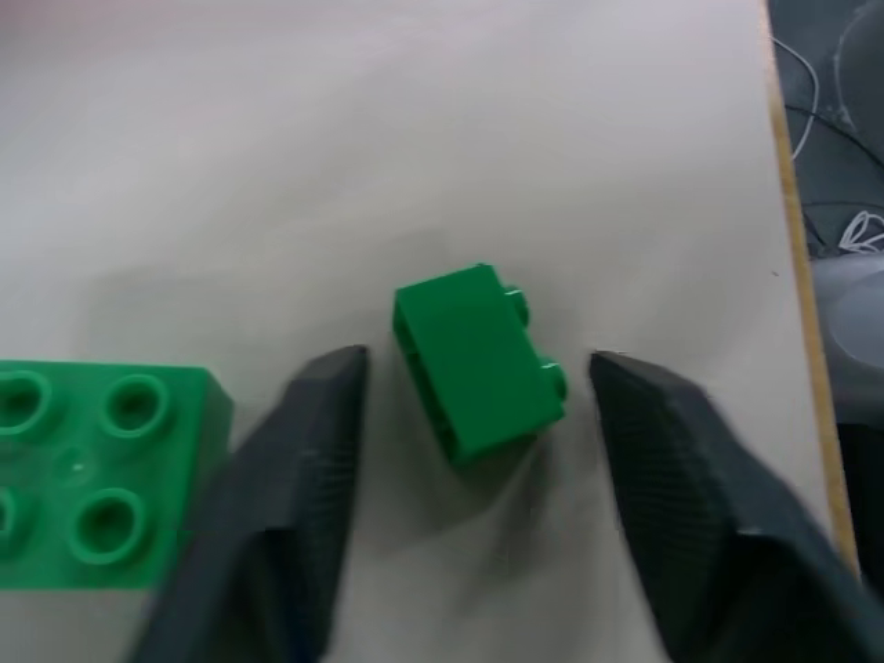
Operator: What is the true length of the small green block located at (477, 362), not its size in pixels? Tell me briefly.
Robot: 0.032 m.
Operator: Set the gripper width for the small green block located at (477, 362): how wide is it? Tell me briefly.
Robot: roughly 0.022 m
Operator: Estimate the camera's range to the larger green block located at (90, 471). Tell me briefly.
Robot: 0.077 m.
